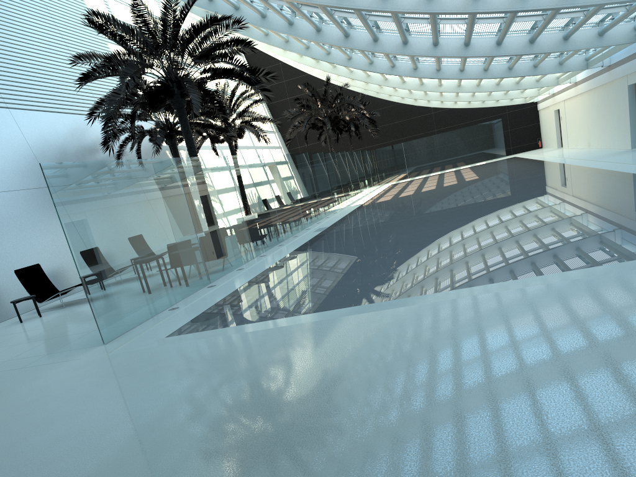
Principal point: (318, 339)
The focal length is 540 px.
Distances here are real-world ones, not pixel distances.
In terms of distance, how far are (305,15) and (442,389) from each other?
15306 millimetres

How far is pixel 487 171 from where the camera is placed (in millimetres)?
28740

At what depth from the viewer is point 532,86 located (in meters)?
27.3

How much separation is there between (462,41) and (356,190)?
14.2 m

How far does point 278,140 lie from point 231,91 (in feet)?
62.1

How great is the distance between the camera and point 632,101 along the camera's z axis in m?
19.9

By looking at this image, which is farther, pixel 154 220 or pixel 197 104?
pixel 197 104

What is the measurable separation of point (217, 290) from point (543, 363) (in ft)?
25.4

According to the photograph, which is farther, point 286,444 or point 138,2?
point 138,2

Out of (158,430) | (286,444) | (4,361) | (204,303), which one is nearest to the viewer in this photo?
(286,444)

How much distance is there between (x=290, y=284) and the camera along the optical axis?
31.8 ft

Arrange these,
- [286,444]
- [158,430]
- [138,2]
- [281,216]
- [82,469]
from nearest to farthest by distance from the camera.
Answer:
[286,444] → [82,469] → [158,430] → [138,2] → [281,216]

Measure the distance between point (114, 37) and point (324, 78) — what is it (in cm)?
3041

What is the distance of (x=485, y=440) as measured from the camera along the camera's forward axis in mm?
3119

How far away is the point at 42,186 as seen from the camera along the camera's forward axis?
54.4 ft

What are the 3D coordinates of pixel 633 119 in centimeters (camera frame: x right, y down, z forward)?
(1168, -814, 2007)

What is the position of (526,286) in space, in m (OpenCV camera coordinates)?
(2.33, -0.60, 6.06)

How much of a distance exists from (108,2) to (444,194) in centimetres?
1786

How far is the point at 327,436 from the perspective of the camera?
361 centimetres

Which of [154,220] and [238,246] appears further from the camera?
[238,246]

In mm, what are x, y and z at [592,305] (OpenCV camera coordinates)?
(2475, -307, 4888)

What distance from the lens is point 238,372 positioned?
17.6 feet

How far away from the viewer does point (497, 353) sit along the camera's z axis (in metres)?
4.32
